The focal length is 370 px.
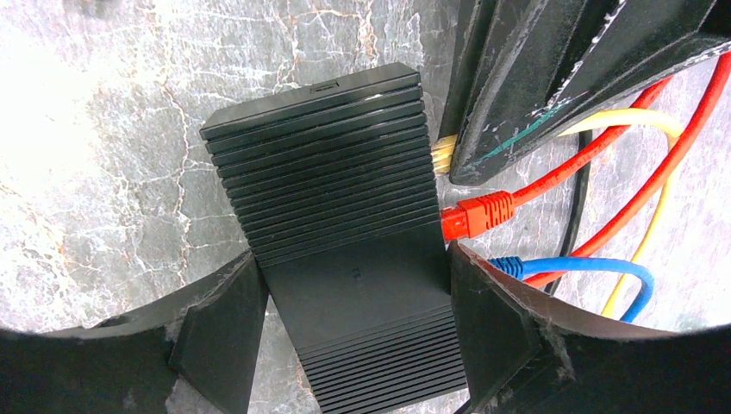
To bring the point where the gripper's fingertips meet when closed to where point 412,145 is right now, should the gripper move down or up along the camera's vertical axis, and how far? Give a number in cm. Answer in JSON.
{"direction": "up", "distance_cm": 3.7}

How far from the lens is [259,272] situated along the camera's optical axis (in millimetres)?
129

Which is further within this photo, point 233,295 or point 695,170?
point 695,170

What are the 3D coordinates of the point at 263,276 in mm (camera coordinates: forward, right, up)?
(131, -35, -24)

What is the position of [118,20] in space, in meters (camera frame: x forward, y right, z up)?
(0.109, -0.072, 0.055)

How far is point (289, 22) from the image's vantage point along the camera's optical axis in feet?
0.422

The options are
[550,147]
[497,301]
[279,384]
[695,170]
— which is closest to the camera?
[497,301]

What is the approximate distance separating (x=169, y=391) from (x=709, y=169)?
0.397 m

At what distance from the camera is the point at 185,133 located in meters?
0.126

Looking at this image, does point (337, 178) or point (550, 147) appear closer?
point (337, 178)

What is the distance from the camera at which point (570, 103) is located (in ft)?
0.382

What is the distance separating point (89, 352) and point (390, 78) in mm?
98

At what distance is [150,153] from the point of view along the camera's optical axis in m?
0.124

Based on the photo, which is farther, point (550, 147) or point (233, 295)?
point (550, 147)

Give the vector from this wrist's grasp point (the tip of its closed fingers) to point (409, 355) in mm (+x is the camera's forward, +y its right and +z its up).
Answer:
(4, 20, -44)

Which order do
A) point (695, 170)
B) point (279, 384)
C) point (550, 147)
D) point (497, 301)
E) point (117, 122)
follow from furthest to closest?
point (695, 170) → point (550, 147) → point (279, 384) → point (117, 122) → point (497, 301)

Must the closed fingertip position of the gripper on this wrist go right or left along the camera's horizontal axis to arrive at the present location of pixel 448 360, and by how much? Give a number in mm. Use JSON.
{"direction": "right", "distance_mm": 38}

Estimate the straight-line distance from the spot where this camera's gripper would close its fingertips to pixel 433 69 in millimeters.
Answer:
83

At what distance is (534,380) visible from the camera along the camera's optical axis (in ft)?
0.251

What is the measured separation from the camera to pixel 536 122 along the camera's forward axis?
0.119 m

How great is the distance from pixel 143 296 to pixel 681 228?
39.4 centimetres

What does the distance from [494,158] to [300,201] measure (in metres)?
0.066

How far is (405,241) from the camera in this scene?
5.29 inches

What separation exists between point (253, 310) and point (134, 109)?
75mm

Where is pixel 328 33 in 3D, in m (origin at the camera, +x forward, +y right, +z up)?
(0.135, -0.013, 0.064)

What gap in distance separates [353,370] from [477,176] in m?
0.092

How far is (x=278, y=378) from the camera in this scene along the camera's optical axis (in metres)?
0.180
